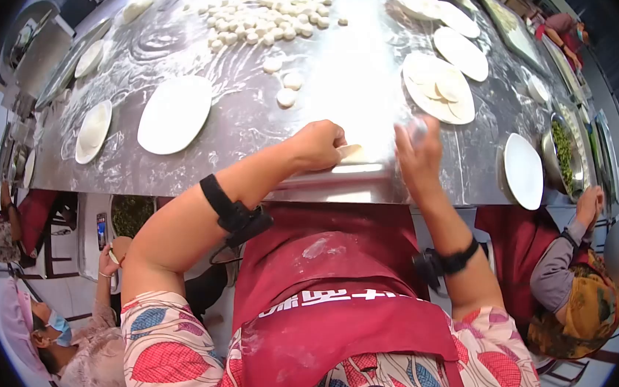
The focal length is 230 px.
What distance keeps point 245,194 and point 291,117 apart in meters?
0.21

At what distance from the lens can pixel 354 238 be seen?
1.455 ft

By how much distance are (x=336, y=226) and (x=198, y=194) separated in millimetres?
273

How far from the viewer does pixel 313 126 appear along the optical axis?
28.7 centimetres

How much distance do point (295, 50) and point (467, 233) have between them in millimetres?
481

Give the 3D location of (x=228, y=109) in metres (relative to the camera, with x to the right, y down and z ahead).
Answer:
(-0.157, -0.161, 0.394)

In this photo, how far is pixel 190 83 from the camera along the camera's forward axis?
1.265 feet

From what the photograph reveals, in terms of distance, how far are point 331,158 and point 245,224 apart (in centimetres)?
14.0

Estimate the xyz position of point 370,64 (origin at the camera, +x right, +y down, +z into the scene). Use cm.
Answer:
(13.0, -27.7, 41.3)

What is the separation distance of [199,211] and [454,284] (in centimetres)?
38.0

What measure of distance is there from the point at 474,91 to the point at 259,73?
1.704 ft

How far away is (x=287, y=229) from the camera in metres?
0.42

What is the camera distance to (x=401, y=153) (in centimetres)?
29.7

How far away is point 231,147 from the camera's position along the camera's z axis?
1.260 feet

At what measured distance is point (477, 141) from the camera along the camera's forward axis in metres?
0.40

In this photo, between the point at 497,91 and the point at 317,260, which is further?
the point at 497,91

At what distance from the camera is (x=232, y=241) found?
0.29 meters

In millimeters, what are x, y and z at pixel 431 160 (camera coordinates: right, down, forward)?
(165, -45, 273)

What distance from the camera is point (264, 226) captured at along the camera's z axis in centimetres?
30.1
